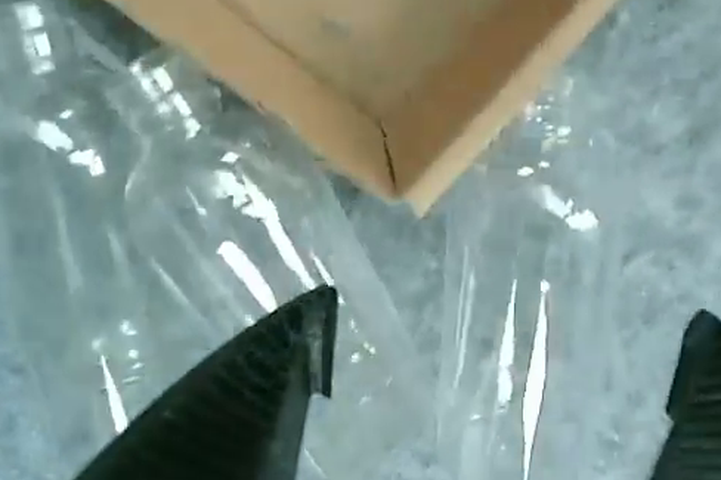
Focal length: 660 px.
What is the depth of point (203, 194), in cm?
17.6
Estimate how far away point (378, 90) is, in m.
0.166
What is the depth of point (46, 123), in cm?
16.8
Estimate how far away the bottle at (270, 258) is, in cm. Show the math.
Real size ≈ 12.9 cm
Edges: (131, 84), (411, 434)
Size in pixels = √((411 − 131)² + (434 − 84)²) = 448 px
Depth = focal length × real size ÷ size in pixels = 660 × 12.9 ÷ 448 = 19.0 cm
